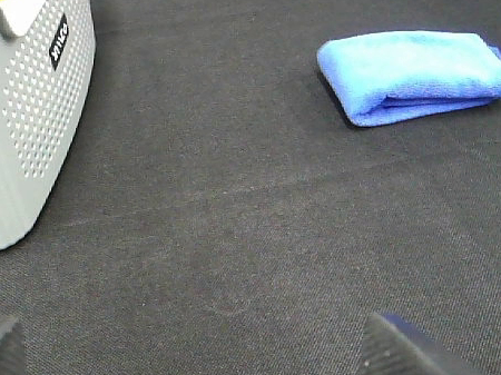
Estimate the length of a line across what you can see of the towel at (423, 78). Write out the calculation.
True size ≈ 8.5 cm
Edge pixels: (415, 32), (430, 114)
Size in the image = √((430 - 415)² + (114 - 32)²) = 83 px
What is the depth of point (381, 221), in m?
0.450
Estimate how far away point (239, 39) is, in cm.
62.6
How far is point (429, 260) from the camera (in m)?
0.424
